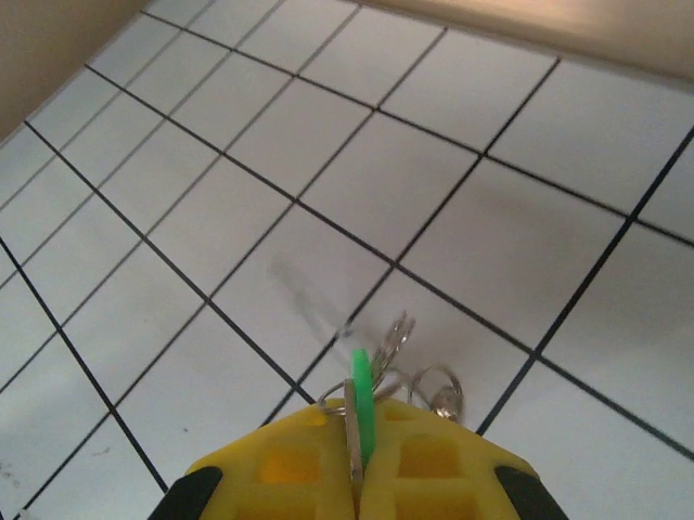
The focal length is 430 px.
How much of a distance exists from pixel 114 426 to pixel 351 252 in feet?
0.670

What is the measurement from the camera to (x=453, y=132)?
313 millimetres

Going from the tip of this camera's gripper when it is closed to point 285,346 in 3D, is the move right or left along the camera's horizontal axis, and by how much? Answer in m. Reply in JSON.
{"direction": "left", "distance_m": 0.042}

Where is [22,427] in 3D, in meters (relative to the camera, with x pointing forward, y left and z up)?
(0.318, 0.244, -0.122)

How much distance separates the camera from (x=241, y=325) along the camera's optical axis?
29.9 centimetres

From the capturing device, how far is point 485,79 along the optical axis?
0.325m

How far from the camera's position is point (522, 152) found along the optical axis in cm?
28.9

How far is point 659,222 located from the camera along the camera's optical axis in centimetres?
24.2

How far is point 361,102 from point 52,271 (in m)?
0.314

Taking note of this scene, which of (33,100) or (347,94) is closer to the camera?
(347,94)

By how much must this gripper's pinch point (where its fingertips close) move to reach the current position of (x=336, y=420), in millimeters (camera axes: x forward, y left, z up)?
(-16, 4, 6)

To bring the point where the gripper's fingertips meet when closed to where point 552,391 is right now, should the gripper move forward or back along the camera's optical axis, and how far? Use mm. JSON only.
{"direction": "forward", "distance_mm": 130}

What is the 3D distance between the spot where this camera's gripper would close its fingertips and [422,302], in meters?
0.178

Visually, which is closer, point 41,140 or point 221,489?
point 221,489

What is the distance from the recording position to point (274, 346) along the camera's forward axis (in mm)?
284

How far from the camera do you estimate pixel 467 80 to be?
330 mm

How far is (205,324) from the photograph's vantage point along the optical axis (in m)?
0.308

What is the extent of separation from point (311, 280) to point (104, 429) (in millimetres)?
178

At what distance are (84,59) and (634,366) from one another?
0.686 meters

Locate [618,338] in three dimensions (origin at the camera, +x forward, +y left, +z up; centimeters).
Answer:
(22.4, -14.3, -3.9)

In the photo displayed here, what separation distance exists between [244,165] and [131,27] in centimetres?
33.1

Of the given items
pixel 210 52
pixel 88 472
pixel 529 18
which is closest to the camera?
pixel 88 472

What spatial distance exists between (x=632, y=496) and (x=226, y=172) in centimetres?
34.7

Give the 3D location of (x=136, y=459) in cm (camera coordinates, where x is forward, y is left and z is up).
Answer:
(27.9, 13.8, -12.8)

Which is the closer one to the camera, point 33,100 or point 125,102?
point 125,102

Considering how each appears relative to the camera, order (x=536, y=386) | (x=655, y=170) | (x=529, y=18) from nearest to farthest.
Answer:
1. (x=536, y=386)
2. (x=655, y=170)
3. (x=529, y=18)

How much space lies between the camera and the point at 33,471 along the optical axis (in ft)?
0.979
